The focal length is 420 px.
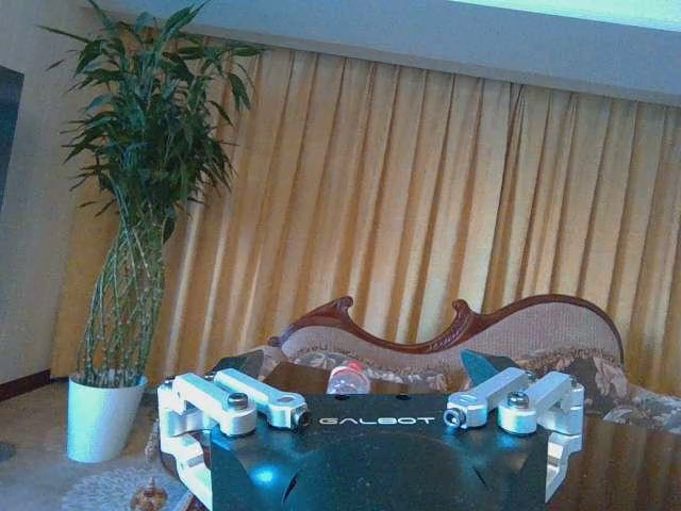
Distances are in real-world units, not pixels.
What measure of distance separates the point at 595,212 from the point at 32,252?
338.3 cm

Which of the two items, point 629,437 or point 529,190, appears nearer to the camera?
point 629,437

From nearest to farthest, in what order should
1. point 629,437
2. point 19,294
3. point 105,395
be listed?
point 629,437 → point 105,395 → point 19,294

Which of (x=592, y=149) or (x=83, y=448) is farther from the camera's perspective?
(x=592, y=149)

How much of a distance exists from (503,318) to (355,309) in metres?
0.894

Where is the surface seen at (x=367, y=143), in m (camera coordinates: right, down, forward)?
(0.160, -0.736, 2.645)

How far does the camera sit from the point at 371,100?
8.704 ft

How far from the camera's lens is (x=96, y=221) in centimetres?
263.8

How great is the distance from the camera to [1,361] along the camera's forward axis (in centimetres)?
229.3

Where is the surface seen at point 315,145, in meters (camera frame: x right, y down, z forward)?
(-0.169, -0.726, 2.657)

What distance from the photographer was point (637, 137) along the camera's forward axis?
8.588 ft

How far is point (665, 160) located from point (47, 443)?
3773 mm

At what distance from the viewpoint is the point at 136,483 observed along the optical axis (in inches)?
68.24

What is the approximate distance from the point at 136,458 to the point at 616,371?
215.3 cm

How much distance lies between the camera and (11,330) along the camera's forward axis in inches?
91.25

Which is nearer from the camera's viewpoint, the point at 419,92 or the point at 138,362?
the point at 138,362

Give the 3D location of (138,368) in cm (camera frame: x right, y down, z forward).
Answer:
(-97.2, 52.1, 199.2)

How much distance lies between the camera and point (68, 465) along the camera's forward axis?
1.800 metres

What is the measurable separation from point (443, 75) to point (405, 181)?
72.0cm

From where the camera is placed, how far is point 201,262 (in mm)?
2655

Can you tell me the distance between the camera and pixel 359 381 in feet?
2.120

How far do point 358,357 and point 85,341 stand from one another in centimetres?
122.8

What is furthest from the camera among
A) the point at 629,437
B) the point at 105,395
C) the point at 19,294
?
the point at 19,294
